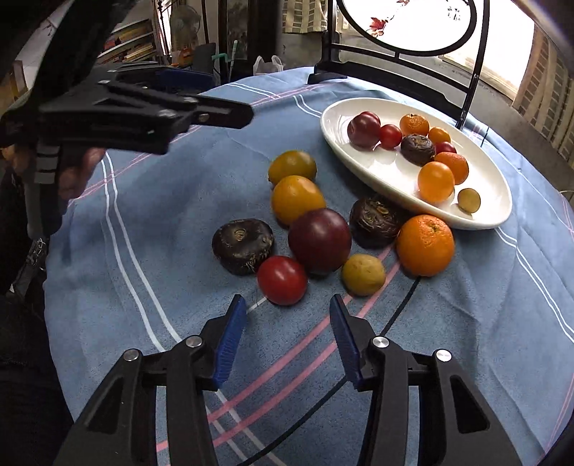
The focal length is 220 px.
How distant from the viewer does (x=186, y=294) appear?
0.450 feet

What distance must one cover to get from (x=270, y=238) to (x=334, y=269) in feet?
0.151

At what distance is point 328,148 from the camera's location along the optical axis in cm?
23.4

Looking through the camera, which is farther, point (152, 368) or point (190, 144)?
point (190, 144)

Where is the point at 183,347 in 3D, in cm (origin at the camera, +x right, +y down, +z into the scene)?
(-3.9, 3.8, 6.9)

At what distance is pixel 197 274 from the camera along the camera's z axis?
5.79 inches

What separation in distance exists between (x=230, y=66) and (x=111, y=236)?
1.797 m

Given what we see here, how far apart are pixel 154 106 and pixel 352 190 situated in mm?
174

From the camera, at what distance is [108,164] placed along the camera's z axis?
9.57 inches

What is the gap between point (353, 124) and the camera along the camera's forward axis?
0.688 feet

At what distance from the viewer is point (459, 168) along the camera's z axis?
0.561ft

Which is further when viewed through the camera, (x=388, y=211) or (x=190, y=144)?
(x=190, y=144)

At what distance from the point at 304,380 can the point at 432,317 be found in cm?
9.8

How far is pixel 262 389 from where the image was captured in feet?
0.342

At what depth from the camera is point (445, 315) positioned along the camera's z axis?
12.5cm

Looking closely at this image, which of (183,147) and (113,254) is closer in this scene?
(113,254)

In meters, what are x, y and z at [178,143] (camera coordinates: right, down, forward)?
(-0.150, -0.138, 0.253)

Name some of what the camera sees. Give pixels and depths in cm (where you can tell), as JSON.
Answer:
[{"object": "mandarin", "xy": [425, 245], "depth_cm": 12.6}, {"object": "red tomato", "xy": [282, 279], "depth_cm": 12.4}, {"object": "black cable", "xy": [396, 314]}, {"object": "plum", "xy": [319, 240], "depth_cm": 12.7}, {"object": "white plate", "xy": [488, 186]}]
